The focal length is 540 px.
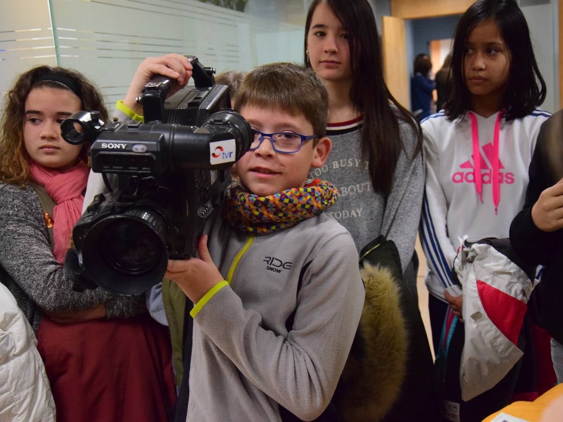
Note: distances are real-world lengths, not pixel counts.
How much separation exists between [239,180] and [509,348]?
79cm

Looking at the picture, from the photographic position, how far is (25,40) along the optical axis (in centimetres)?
214

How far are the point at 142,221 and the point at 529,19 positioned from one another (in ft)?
7.92

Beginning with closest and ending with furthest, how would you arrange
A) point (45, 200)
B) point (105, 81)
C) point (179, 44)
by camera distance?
point (45, 200) → point (105, 81) → point (179, 44)

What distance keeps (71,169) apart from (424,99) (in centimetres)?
651

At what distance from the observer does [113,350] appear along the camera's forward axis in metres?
1.35

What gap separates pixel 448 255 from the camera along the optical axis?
1.52m

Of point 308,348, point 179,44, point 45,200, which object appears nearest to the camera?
point 308,348

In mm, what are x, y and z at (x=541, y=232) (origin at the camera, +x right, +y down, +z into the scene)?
(542, 45, 1115)

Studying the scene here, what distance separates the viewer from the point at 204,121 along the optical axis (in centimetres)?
88

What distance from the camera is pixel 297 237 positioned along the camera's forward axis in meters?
0.98

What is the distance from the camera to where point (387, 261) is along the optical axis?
129 centimetres

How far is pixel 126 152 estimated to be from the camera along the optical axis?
723 mm

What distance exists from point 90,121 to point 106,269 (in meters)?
0.21

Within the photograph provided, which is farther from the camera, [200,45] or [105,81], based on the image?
[200,45]

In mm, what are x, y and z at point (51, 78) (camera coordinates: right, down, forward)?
(-622, -360, 1475)

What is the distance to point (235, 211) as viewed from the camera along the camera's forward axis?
100 centimetres

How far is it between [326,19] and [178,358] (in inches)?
39.6

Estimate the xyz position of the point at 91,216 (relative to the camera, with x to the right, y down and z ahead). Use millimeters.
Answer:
(-265, 8, 761)

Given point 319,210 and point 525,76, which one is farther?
point 525,76

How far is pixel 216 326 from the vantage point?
89 cm

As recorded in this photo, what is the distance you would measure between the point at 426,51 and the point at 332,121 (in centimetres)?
846

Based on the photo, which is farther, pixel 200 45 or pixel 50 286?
pixel 200 45
